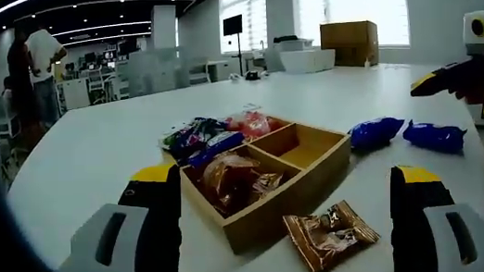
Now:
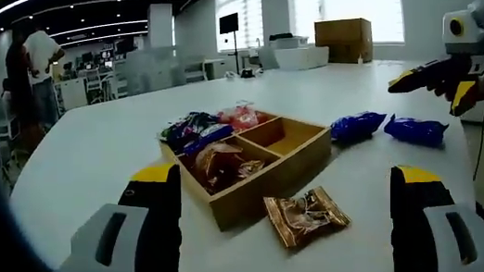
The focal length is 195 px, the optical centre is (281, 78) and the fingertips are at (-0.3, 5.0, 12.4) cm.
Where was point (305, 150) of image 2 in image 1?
[326, 161]
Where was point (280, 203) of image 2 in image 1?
[302, 222]
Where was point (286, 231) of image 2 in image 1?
[311, 254]
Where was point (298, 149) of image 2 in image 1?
[319, 160]
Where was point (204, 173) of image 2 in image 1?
[214, 191]
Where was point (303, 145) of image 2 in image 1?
[324, 156]
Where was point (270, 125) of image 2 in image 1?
[283, 132]
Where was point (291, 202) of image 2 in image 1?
[315, 220]
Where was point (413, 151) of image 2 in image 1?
[432, 157]
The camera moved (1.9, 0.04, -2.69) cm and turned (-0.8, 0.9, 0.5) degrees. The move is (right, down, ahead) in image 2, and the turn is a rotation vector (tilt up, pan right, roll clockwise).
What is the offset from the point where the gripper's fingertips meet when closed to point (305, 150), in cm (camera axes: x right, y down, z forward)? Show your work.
Match in image 1: (326, 161)
Lens distortion: too large to triangulate
Estimated depth: about 23.5 cm
Right of the camera: about 3.0 cm
Down from the camera: about 9.1 cm
Offset = (right, down, depth) - fingertips = (3.0, 9.1, 23.5) - (-0.3, 5.0, 12.4) = (3.3, 4.1, 11.1) cm
Between the fingers? no
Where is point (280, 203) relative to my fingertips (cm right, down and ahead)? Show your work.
Match in image 1: (302, 222)
Lens distortion: too large to triangulate
Estimated depth: about 16.7 cm
Right of the camera: about -0.1 cm
Down from the camera: about 12.5 cm
Offset = (right, down, depth) - fingertips = (-0.1, 12.5, 16.7) - (-0.3, 5.0, 12.4) = (0.2, 7.5, 4.3) cm
Between the fingers? no
